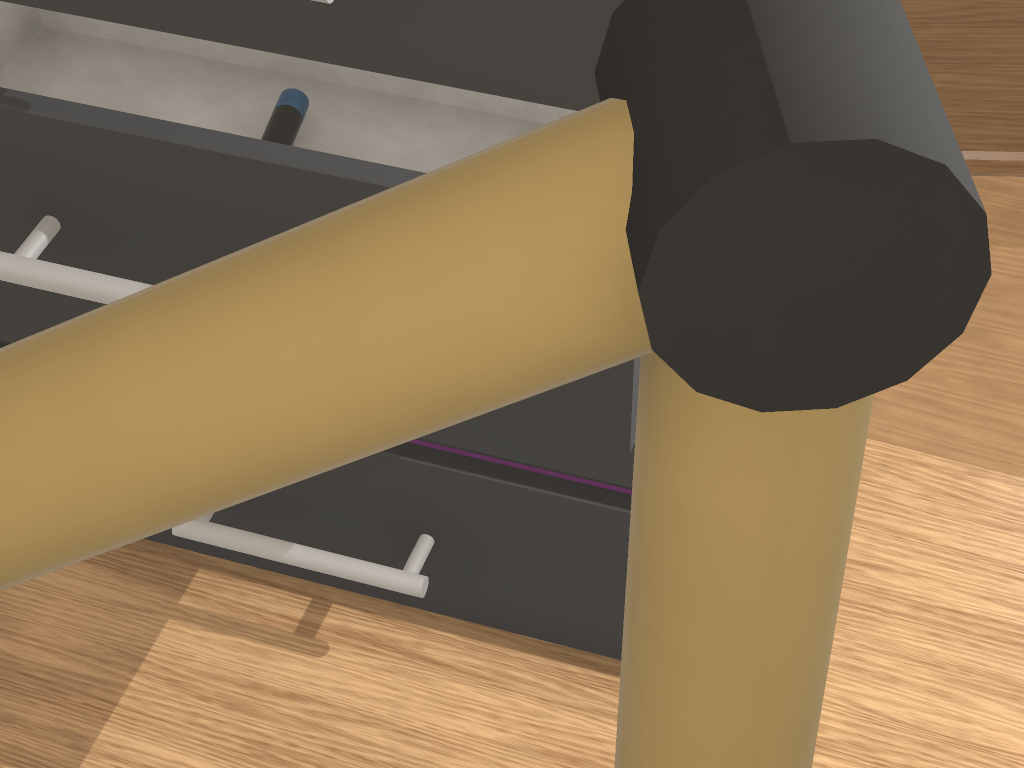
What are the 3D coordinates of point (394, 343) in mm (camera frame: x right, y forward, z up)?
(-31, 550, 11)

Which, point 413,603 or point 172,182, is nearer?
point 172,182

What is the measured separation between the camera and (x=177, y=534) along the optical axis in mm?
1055

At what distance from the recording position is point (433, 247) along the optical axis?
546 millimetres

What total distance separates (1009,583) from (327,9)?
20.98 inches

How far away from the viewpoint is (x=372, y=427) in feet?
1.865

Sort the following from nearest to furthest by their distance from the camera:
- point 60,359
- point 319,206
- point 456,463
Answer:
point 60,359 → point 319,206 → point 456,463

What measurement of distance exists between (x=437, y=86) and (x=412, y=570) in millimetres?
235

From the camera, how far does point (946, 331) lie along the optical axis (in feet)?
1.731

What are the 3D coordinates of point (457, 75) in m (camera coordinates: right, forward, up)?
(-0.020, 0.781, 0.114)

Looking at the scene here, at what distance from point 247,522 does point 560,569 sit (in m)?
0.171

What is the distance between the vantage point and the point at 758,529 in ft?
1.943

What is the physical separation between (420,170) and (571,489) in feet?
0.555

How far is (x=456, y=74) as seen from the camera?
0.781 meters

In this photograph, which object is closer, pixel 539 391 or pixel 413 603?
pixel 539 391

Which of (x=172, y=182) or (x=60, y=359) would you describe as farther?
(x=172, y=182)

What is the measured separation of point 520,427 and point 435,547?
0.237 meters

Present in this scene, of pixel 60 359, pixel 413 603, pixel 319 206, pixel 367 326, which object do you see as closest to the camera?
pixel 367 326

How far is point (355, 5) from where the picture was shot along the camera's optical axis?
30.52 inches

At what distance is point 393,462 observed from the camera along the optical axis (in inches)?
40.19

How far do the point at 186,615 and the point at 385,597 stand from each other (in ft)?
0.349

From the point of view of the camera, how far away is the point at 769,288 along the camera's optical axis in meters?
0.513

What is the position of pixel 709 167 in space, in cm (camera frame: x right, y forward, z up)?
(4.6, 49.2, 5.1)
